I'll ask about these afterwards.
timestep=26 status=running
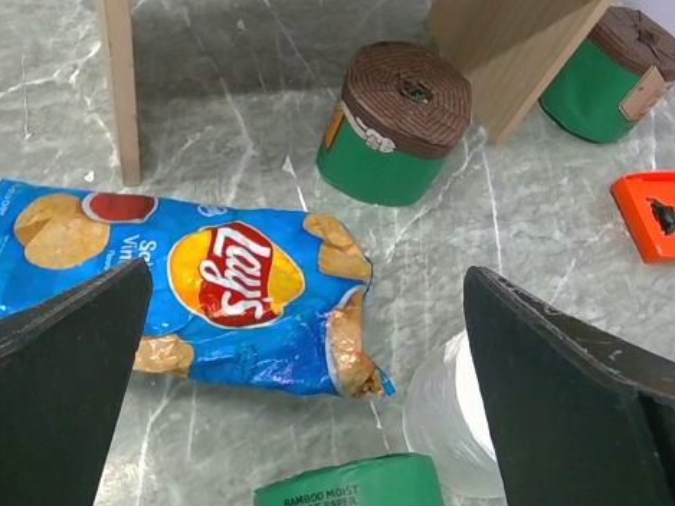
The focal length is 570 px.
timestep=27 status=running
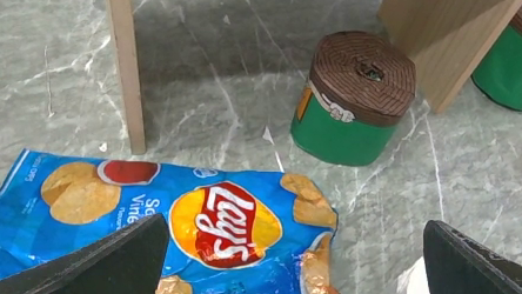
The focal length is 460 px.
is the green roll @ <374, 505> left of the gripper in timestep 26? no
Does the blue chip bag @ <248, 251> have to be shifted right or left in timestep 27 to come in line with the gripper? right
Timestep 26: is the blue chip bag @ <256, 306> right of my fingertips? no
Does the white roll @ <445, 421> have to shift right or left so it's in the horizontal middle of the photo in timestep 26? left
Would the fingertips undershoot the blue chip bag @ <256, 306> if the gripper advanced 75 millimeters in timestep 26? yes
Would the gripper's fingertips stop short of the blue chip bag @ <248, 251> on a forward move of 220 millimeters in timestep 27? no
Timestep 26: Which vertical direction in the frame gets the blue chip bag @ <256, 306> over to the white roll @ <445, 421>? down
